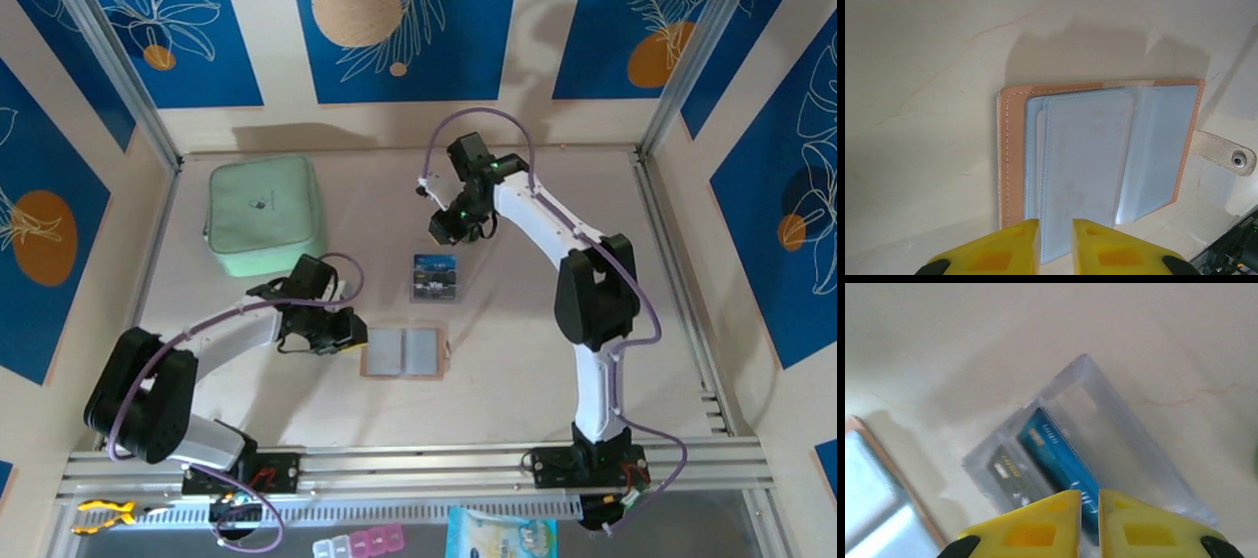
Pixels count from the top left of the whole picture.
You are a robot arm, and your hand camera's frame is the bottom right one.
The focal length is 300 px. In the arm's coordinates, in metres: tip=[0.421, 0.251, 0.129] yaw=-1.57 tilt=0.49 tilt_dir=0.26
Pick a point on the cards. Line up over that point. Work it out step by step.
Cards: at (1061, 462)
Going straight down, the gripper lands at: (1111, 448)
Gap right in the picture ≈ -0.025 m
Gap up in the picture ≈ -0.002 m
Picture right, in the arm's axes = (cos(yaw), sin(yaw)) = (cos(-1.57), sin(-1.57)) = (0.001, -1.000)
Picture up, in the arm's axes = (-sin(yaw), cos(yaw)) = (1.000, 0.001)
Move = gap right × picture right + gap up × picture up = -0.025 × (0.001, -1.000) + (-0.002) × (1.000, 0.001) = (-0.002, 0.025) m
New position = tip + move = (0.421, 0.251) + (-0.002, 0.025) = (0.419, 0.276) m
Distance to move = √((-0.002)² + 0.025²) = 0.025 m
Lined up to begin with (within 0.02 m)? 0.025 ≥ 0.02, so no
